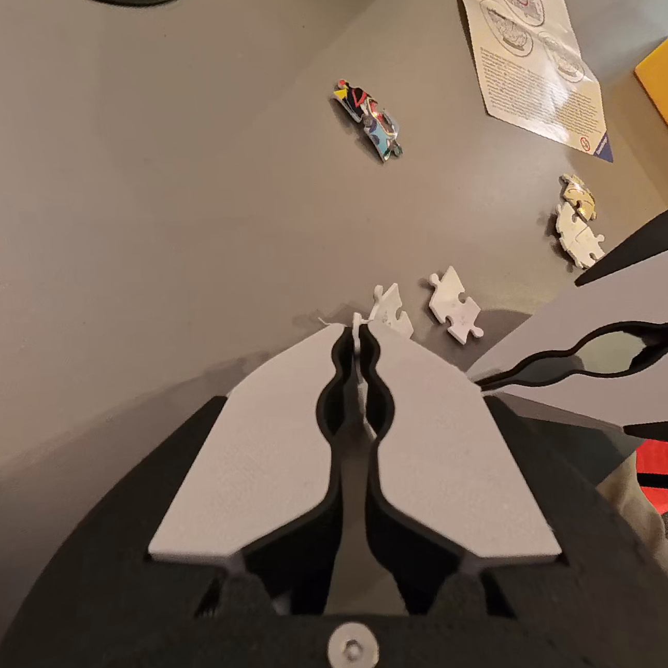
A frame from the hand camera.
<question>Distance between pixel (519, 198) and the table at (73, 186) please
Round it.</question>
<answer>About 0.24 m.</answer>
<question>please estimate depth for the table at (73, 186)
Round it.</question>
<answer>About 0.15 m.</answer>
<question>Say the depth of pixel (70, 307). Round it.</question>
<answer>About 0.13 m.</answer>
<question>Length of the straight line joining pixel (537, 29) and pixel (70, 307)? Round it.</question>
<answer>About 0.40 m.</answer>
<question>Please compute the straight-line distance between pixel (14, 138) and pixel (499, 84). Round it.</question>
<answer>About 0.29 m.</answer>
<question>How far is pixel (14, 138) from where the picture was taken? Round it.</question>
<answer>About 0.14 m.</answer>
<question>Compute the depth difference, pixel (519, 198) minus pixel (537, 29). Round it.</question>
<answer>About -0.08 m.</answer>
